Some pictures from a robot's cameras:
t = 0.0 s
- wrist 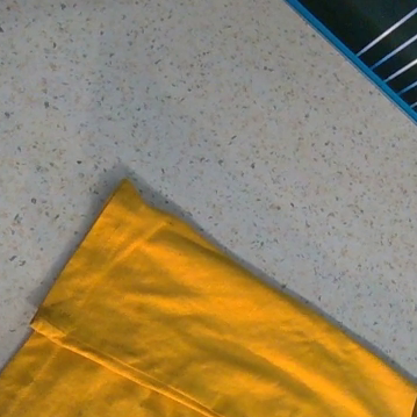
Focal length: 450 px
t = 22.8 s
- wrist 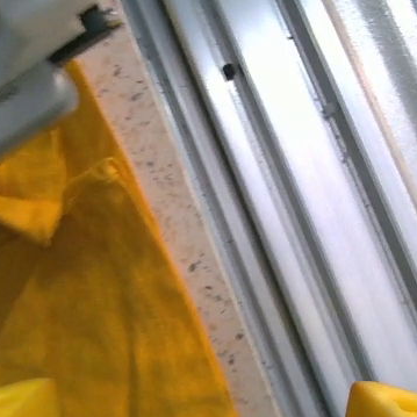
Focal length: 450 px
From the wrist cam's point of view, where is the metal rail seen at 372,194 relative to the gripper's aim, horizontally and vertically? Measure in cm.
Right by 6.5 cm, then up by 1.0 cm.

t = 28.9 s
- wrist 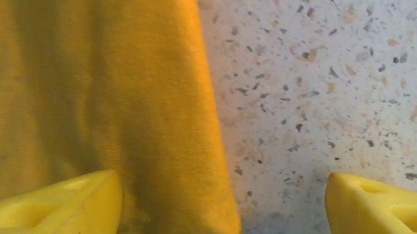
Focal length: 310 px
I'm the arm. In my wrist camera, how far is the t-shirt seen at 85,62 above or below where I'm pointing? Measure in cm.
Up by 3.0 cm.

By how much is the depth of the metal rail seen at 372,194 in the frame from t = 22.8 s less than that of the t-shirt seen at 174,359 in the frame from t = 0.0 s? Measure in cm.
13.4 cm.

